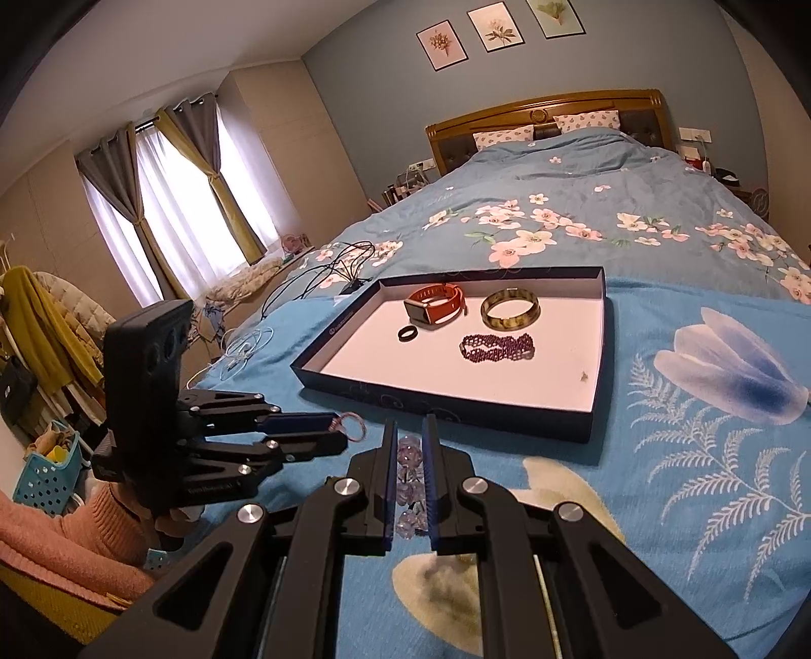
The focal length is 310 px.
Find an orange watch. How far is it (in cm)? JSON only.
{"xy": [424, 307], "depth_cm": 33.4}
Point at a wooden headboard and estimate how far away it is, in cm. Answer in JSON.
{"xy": [533, 110], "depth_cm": 149.4}
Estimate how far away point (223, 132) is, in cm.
190.0
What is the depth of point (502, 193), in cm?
86.8
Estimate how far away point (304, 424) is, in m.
0.204
